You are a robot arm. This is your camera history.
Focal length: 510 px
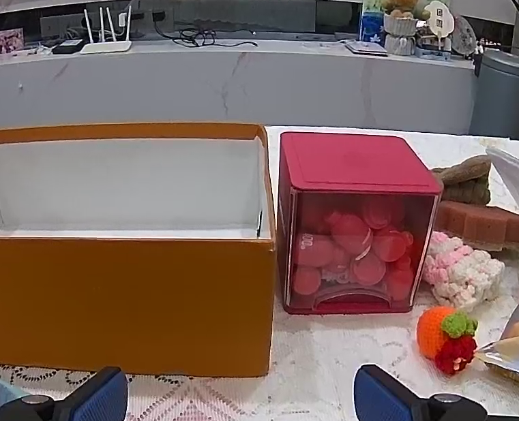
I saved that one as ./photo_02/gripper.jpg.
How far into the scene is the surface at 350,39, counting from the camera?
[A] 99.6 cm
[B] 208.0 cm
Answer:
[B]
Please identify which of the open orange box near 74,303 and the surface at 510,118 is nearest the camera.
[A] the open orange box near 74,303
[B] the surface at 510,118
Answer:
[A]
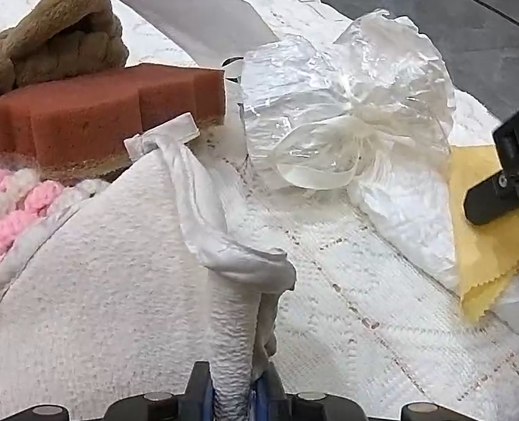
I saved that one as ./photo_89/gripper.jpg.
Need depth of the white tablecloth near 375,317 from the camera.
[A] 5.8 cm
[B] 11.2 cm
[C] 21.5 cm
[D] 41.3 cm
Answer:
[C]
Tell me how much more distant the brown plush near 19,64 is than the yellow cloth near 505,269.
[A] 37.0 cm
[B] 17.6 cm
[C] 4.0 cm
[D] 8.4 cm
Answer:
[C]
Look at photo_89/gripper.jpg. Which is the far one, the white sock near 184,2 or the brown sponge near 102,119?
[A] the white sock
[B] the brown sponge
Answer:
[A]
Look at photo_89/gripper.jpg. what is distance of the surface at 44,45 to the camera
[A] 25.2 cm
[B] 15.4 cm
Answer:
[A]
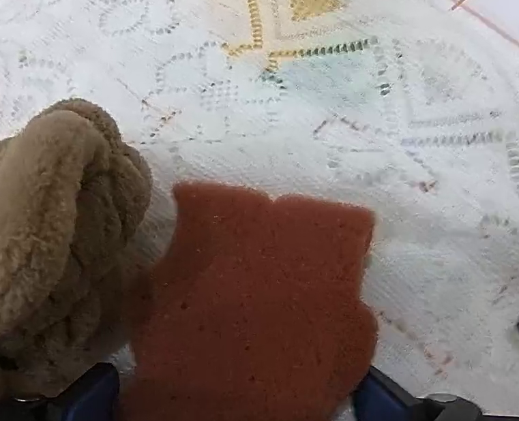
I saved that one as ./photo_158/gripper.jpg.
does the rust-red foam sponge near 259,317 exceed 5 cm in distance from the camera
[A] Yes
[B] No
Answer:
[A]
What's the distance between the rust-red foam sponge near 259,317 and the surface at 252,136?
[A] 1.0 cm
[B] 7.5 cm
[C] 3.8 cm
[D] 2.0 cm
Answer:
[B]
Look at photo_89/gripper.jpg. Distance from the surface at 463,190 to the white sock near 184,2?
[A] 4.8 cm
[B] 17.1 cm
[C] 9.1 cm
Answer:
[B]
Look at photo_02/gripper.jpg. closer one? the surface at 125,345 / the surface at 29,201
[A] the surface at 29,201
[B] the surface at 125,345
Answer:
[B]
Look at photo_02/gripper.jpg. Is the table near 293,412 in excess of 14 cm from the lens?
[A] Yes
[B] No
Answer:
[A]
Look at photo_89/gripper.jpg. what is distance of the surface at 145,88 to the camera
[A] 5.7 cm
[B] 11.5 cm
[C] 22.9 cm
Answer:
[C]
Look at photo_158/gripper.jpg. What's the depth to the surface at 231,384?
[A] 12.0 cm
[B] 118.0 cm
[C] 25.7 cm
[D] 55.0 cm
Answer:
[A]
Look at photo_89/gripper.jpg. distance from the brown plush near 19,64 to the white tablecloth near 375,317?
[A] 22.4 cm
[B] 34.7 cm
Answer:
[A]
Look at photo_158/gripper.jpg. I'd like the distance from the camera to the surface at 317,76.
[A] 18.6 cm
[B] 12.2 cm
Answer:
[A]
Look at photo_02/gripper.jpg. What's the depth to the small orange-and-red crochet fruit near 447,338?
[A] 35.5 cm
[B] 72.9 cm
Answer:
[A]
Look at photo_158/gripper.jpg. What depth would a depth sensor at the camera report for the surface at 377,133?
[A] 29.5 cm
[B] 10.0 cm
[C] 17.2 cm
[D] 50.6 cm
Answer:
[C]
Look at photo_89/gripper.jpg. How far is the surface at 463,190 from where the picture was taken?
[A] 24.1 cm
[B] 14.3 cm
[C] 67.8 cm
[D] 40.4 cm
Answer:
[A]
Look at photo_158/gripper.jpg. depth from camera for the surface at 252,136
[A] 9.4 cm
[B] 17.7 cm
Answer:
[B]
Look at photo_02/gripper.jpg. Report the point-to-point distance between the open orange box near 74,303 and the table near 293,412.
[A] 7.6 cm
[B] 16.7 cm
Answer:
[B]
